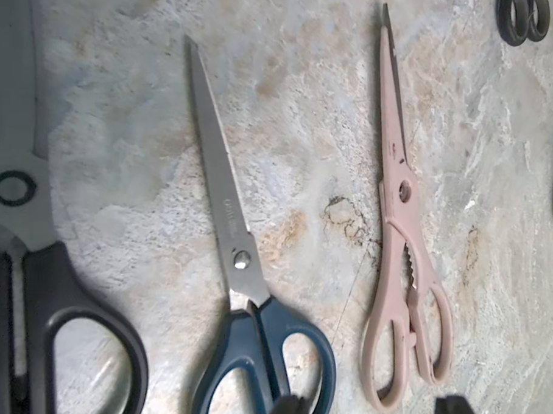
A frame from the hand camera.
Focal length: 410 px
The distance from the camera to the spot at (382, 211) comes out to 8.3 inches.
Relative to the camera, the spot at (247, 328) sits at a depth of 7.0 inches.
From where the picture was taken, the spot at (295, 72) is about 7.2 inches away.
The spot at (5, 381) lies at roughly 5.5 inches from the camera.
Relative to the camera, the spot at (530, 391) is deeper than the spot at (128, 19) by 7.0 inches.
